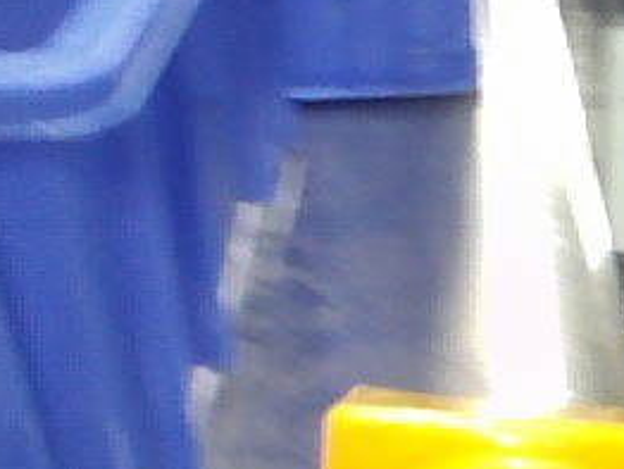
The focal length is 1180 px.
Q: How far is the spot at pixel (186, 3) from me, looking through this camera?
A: About 0.356 m.
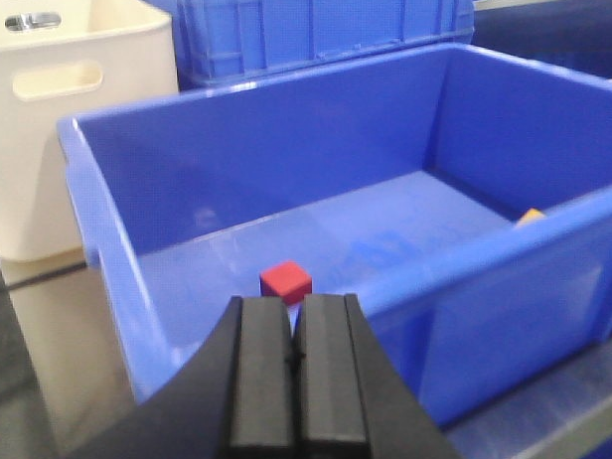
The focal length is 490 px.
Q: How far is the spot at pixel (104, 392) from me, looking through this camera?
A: About 0.388 m.
